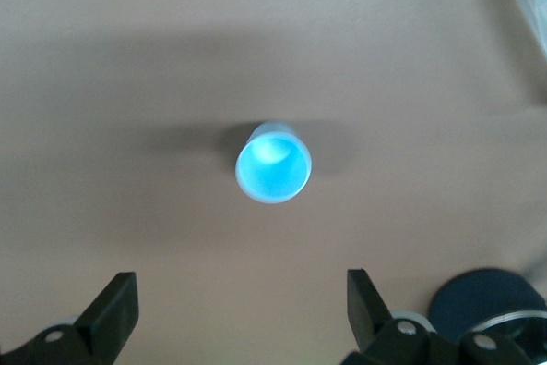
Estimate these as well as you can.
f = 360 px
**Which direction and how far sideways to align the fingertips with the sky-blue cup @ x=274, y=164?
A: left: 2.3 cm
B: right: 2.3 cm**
B

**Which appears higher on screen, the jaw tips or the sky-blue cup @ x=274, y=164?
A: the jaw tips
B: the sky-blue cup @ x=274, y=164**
B

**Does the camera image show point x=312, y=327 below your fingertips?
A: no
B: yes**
B

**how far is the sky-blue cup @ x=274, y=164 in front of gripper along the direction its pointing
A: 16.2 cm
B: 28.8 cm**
B

